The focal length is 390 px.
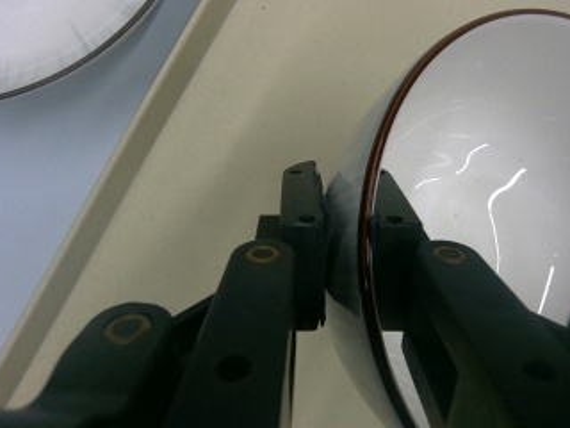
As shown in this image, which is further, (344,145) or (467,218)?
(344,145)

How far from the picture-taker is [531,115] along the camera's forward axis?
0.11 m

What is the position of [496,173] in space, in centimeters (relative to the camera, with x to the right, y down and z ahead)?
(7.2, -1.4, 12.8)

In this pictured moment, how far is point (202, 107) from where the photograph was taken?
0.16 m

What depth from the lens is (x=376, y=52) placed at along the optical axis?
0.17 m

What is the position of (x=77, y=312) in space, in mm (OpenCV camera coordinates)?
(-85, 41, 163)

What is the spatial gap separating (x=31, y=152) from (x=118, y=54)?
0.05 m

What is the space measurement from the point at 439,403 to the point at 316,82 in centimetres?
13.8

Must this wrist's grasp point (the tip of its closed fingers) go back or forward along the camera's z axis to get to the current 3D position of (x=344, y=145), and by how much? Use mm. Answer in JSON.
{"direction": "forward", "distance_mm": 61}

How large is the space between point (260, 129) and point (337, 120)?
3.4cm

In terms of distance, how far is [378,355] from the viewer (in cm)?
7.0

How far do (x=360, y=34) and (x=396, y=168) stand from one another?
7.2 cm

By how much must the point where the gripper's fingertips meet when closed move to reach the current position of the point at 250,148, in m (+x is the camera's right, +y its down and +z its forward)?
(-0.025, -0.023, 0.059)

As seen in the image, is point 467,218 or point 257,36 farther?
point 257,36

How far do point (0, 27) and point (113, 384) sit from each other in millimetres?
170

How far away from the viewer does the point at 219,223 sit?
0.17 meters

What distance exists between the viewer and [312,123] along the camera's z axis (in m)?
0.17

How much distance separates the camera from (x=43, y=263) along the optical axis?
16.4 cm

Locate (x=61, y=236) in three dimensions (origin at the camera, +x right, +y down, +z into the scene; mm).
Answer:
(-92, 9, 165)

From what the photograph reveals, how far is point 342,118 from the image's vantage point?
0.17 m

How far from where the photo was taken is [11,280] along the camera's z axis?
0.16 m

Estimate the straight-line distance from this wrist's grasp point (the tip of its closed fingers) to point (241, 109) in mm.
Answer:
76

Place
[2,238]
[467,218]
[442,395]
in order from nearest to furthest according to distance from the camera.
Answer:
[442,395], [467,218], [2,238]

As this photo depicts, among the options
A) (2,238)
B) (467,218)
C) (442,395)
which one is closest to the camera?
(442,395)

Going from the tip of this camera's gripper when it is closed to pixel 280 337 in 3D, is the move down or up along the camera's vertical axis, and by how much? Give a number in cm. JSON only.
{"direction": "down", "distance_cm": 2.2}

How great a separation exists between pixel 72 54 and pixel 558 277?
189 millimetres
